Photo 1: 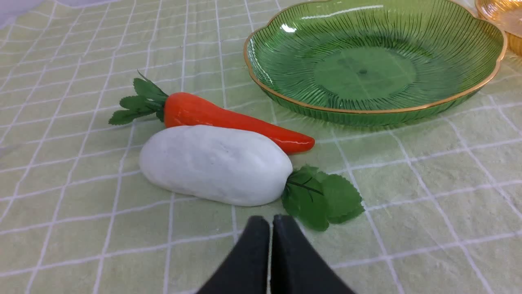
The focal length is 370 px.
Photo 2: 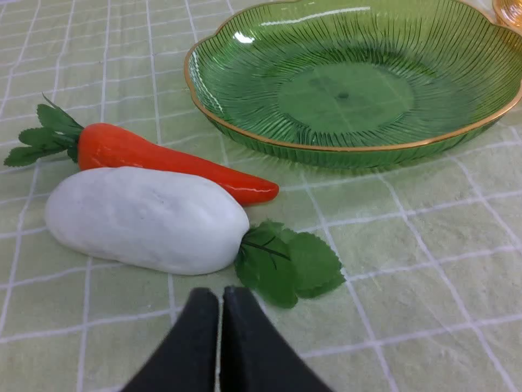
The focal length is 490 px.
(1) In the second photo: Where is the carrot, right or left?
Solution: left
